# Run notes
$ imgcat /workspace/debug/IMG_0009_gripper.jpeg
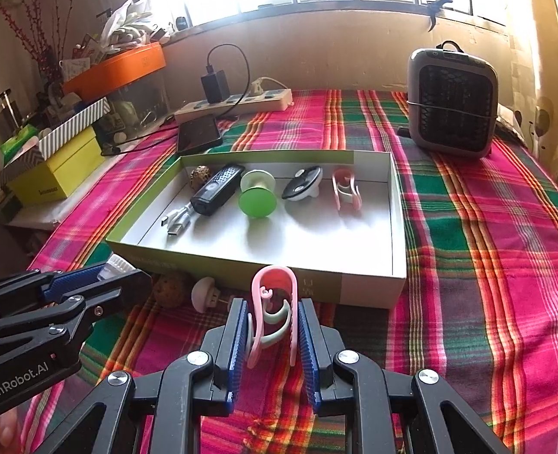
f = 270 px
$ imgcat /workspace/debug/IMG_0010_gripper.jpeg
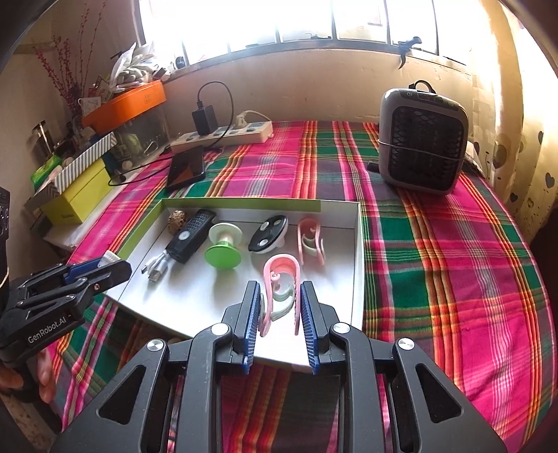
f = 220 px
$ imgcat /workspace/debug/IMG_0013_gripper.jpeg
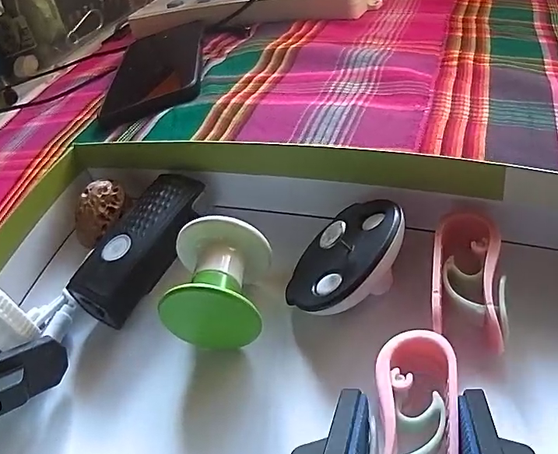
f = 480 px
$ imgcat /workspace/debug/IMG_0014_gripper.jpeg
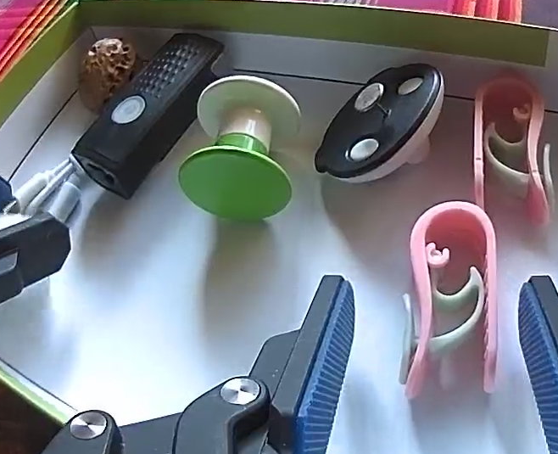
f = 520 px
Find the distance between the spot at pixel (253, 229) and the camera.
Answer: It's 0.162 m away.
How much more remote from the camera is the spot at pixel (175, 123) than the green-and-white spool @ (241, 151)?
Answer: It's 0.043 m farther away.
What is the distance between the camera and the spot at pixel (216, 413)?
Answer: Roughly 0.082 m from the viewpoint.
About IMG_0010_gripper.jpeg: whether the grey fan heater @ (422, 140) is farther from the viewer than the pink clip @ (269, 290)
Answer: Yes.
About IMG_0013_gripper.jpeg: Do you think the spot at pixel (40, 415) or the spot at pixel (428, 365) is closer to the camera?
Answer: It's the spot at pixel (428, 365).
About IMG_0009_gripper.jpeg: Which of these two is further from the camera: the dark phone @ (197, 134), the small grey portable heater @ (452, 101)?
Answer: I think the dark phone.
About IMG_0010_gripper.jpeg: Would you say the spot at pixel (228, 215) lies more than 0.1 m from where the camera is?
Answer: Yes.
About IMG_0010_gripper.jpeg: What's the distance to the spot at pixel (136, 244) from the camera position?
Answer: Estimated at 0.215 m.
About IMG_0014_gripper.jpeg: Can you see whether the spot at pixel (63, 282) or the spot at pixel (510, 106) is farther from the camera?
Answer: That's the spot at pixel (63, 282).
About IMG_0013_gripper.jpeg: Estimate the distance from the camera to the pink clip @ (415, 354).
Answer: Its depth is about 0.120 m.
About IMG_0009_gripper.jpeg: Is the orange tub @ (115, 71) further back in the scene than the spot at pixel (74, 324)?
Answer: Yes.
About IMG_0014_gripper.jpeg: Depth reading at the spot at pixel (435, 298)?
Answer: 0.121 m from the camera.
